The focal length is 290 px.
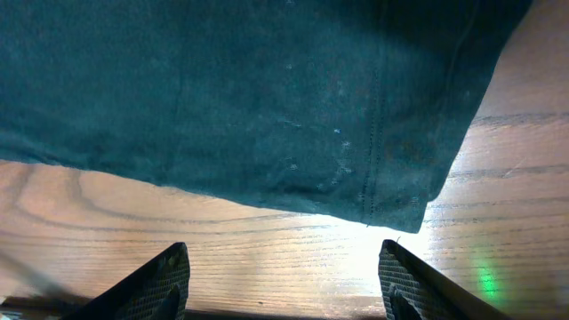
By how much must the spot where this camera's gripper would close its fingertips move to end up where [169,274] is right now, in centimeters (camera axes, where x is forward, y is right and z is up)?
(-1.5, -3.1, 0.3)

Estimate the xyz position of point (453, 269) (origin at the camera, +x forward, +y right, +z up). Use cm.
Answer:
(15.4, 9.2, -6.0)

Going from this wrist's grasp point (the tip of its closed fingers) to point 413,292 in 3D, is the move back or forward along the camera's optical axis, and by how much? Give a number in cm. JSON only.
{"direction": "back", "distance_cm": 2.8}

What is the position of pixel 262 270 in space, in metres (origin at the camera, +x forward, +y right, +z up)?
(0.207, -0.014, -0.080)

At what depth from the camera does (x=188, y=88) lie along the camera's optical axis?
12.5 centimetres

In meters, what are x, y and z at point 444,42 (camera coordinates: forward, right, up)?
(0.090, 0.051, 0.037)

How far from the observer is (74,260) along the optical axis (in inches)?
11.62

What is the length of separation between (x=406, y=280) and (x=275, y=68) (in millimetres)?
82

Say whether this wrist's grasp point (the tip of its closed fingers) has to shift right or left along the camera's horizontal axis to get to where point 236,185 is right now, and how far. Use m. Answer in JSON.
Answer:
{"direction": "left", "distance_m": 0.023}

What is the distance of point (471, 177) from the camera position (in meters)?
0.117

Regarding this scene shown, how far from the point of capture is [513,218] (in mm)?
124

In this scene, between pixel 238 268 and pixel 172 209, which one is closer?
pixel 172 209

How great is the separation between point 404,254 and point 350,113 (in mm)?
54

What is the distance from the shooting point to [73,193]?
0.210 meters

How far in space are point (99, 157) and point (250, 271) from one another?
0.127 meters

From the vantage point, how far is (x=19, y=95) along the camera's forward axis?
0.515 ft

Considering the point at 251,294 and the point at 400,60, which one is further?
the point at 251,294

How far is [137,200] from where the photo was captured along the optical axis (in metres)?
0.193

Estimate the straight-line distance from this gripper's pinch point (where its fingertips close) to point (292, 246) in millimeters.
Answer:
87

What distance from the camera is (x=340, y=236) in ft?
0.530

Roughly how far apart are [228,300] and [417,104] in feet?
0.762

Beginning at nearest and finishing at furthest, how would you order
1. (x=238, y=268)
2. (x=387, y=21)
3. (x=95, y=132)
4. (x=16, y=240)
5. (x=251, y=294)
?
(x=387, y=21) → (x=95, y=132) → (x=238, y=268) → (x=251, y=294) → (x=16, y=240)

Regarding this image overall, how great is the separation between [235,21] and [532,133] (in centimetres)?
11.2

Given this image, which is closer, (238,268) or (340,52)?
(340,52)

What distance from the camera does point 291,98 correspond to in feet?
0.376

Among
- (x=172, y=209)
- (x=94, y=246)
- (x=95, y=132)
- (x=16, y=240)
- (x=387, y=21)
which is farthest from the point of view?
(x=16, y=240)

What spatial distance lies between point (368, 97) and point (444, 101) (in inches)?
1.02
